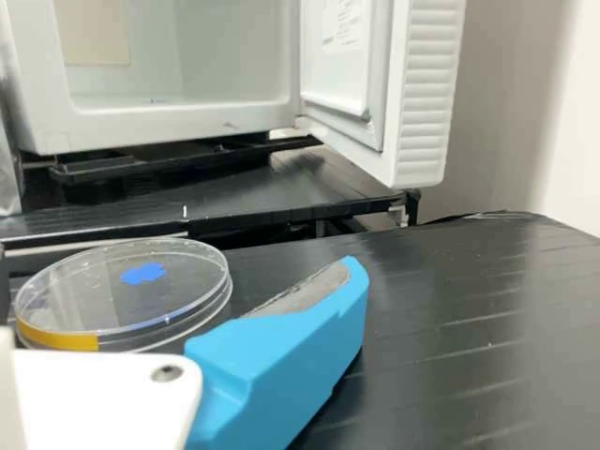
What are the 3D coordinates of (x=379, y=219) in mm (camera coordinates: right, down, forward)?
(71, -5, 385)

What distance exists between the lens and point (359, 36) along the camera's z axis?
30.6 cm

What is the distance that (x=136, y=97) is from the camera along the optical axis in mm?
639

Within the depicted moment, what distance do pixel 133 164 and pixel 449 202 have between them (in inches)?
12.62

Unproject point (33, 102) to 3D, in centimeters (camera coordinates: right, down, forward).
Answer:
(-22.6, -10.2, 34.5)

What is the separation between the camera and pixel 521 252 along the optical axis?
23.4cm

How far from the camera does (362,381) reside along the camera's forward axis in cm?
14.2

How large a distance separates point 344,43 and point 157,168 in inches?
8.05

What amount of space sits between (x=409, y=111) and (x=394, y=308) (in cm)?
12.0

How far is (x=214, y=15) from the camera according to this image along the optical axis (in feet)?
2.001

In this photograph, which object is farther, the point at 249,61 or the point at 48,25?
the point at 249,61

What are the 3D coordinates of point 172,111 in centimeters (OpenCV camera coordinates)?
(-13.9, -12.0, 43.3)

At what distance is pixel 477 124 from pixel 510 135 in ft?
0.137

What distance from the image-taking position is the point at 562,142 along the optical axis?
12.04 inches

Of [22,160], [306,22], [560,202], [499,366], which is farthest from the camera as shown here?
[306,22]

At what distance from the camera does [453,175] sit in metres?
0.429

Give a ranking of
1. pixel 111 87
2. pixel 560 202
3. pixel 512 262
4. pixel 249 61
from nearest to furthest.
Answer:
1. pixel 512 262
2. pixel 560 202
3. pixel 249 61
4. pixel 111 87

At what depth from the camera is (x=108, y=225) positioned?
311 millimetres

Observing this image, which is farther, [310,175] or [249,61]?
[249,61]

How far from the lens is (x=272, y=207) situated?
1.116 feet

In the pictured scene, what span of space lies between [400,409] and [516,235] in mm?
168

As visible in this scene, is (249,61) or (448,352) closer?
(448,352)

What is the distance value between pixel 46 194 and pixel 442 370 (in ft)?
1.255
